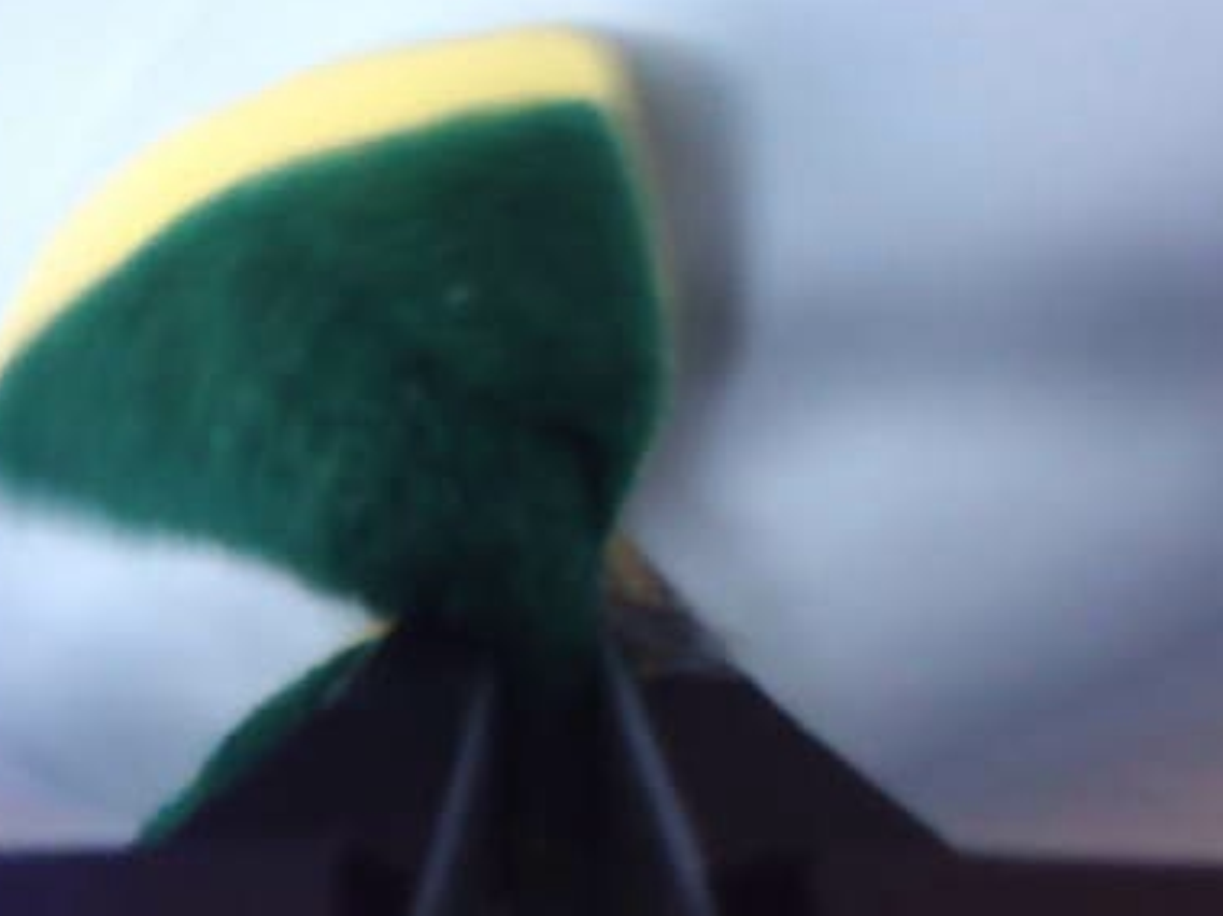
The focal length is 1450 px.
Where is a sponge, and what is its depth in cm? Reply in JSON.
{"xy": [343, 343], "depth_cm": 15.4}
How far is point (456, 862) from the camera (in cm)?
8.9
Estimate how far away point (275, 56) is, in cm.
19.1
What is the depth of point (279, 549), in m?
0.155
